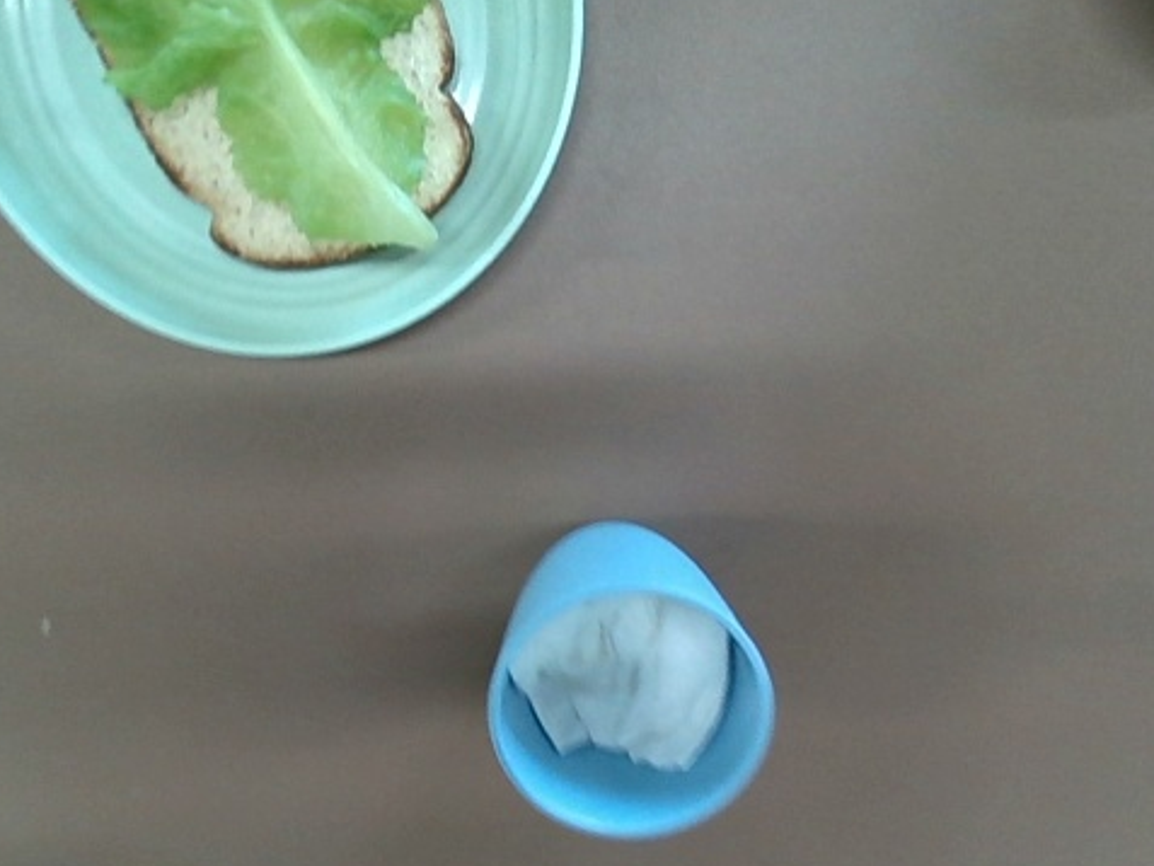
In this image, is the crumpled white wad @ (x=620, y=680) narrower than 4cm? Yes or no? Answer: No.
